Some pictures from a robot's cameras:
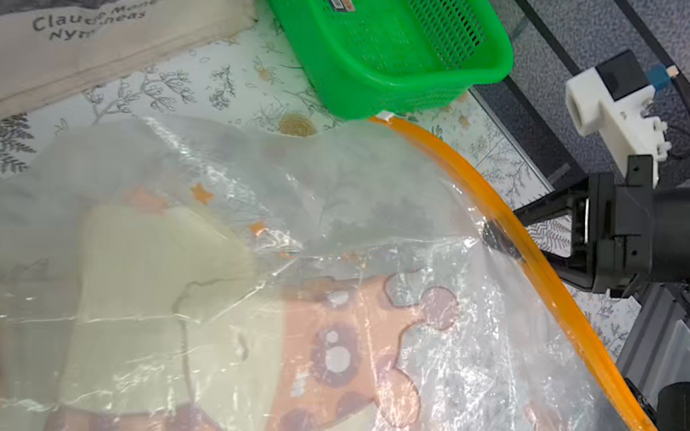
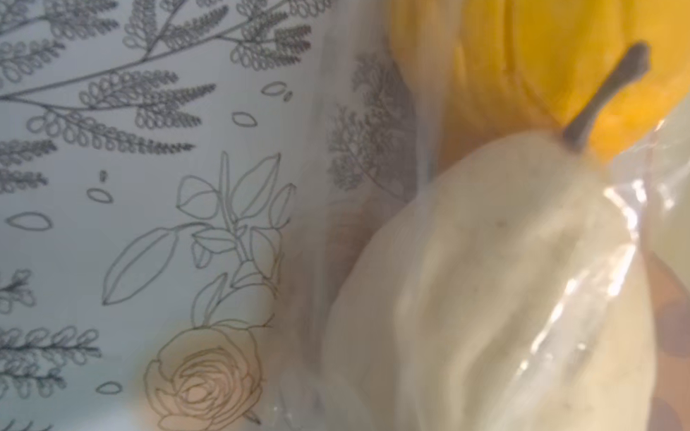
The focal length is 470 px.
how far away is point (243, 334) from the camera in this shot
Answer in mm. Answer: Roughly 126 mm.
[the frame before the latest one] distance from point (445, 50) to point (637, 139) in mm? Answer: Roughly 406 mm.
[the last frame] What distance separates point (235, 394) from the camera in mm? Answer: I'd estimate 125 mm.
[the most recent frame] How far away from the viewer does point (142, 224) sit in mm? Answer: Point (142, 224) sits about 118 mm away.
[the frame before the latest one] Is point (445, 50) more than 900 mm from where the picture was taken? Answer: No.
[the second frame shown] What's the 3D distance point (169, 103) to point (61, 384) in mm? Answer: Just about 63 mm.
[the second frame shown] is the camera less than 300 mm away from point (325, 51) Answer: Yes.
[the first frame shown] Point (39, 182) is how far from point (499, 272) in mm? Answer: I'd say 336 mm.
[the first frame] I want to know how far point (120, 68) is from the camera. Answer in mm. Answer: Around 469 mm.
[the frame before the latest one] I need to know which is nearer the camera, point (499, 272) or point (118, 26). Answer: It looks like point (499, 272) is nearer.
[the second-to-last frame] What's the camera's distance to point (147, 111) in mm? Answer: 465 mm or so.
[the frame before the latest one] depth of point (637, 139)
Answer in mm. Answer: 281 mm or so.
